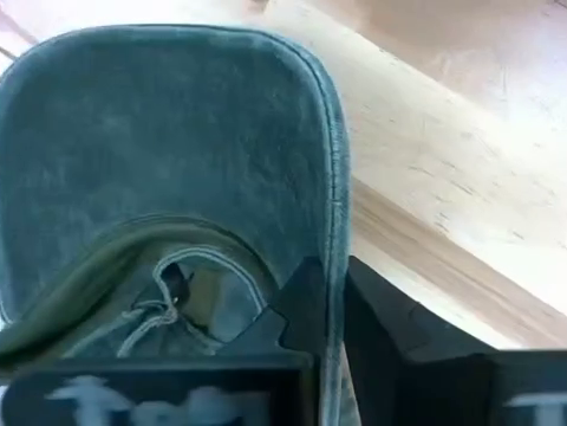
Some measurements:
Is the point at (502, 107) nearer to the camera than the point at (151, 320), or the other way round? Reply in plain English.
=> Comparing how far the point at (151, 320) and the point at (502, 107) are from the camera, the nearer is the point at (502, 107).
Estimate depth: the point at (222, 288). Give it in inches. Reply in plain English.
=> The depth of the point at (222, 288) is 6.6 in.
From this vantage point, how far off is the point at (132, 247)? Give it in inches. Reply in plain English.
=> In this image, the depth of the point at (132, 247) is roughly 6.6 in.
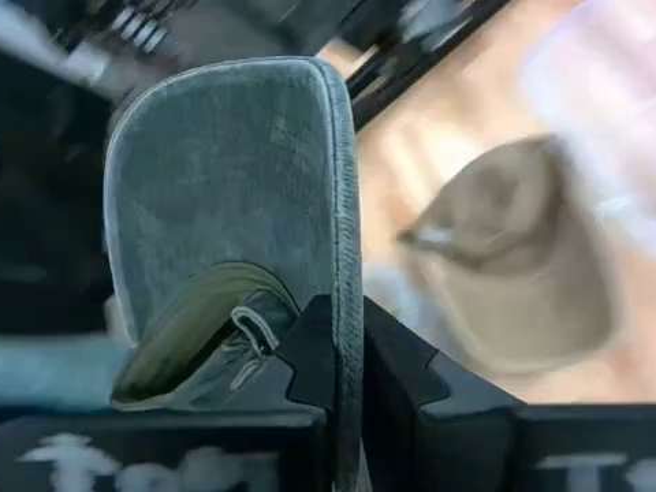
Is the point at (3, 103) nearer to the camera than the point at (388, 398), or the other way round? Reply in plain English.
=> Comparing how far the point at (388, 398) and the point at (3, 103) are from the camera, the nearer is the point at (388, 398).
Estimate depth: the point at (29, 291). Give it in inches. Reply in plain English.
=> The depth of the point at (29, 291) is 90.1 in.
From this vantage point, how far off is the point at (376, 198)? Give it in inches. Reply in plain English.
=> In this image, the depth of the point at (376, 198) is roughly 23.3 in.
